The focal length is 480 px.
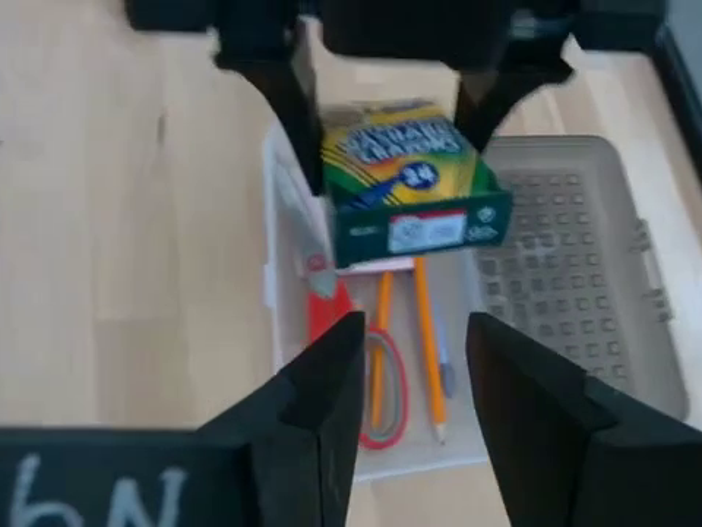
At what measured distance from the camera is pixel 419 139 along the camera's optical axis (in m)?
0.202

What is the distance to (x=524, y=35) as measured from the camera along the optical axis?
6.64 inches

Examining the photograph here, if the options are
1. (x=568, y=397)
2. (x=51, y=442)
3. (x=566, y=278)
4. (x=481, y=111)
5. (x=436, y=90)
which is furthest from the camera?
(x=436, y=90)

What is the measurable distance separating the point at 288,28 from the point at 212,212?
160 millimetres

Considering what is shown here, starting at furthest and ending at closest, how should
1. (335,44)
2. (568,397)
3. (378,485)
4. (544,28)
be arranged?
(378,485) > (544,28) > (335,44) > (568,397)

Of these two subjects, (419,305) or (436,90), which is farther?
(436,90)

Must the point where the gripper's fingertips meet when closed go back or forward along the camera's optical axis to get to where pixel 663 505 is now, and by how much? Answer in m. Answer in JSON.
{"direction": "back", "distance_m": 0.063}

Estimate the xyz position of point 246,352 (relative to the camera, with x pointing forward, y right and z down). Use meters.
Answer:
(0.287, -0.062, 0.053)

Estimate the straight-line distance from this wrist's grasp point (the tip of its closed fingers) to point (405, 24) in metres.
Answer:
0.076

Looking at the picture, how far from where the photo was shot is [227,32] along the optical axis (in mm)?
166

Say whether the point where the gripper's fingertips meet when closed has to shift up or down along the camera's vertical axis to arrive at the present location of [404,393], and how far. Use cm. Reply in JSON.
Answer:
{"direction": "down", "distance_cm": 6.3}

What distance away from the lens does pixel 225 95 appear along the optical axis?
338mm

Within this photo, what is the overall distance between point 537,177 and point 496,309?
0.404 ft

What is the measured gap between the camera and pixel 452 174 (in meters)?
0.189

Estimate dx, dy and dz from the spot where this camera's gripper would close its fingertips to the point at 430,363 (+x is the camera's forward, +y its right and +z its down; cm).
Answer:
(20.0, 3.8, 4.7)

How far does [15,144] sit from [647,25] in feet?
1.080

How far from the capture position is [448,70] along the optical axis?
1.328ft

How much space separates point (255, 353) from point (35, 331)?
117 millimetres

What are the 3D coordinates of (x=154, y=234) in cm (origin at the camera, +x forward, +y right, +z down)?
(29.4, -12.0, -1.7)

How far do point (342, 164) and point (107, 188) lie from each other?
177mm

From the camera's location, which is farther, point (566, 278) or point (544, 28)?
point (566, 278)

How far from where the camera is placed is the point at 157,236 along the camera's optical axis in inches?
11.57

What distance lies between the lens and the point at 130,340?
0.891ft

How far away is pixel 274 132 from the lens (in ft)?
1.103

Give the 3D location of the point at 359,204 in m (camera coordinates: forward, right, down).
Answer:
(0.180, 0.003, -0.022)

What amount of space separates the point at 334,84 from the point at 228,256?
0.162 meters

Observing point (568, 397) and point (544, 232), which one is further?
point (544, 232)
